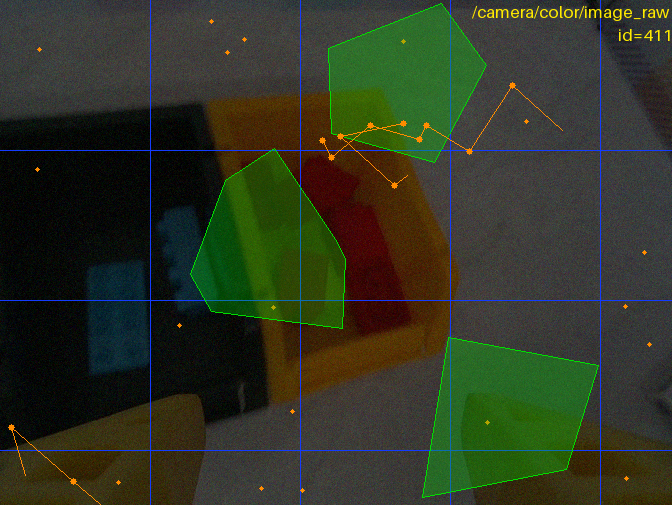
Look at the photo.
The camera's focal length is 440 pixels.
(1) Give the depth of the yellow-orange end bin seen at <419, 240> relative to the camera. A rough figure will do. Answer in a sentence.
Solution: The photo places the yellow-orange end bin seen at <419, 240> at a depth of 28 cm.
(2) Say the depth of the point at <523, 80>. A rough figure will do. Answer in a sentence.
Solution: The depth at the point at <523, 80> is 46 cm.
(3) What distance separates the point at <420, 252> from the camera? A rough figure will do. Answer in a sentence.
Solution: Measured from the camera, the point at <420, 252> is 28 cm away.
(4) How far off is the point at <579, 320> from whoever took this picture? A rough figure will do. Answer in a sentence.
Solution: The photo places the point at <579, 320> at a depth of 37 cm.
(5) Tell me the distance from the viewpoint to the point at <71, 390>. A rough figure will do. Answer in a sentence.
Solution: From the lens, the point at <71, 390> is about 25 cm away.
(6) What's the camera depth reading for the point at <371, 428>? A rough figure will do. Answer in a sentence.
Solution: The point at <371, 428> lies at roughly 30 cm from the camera.
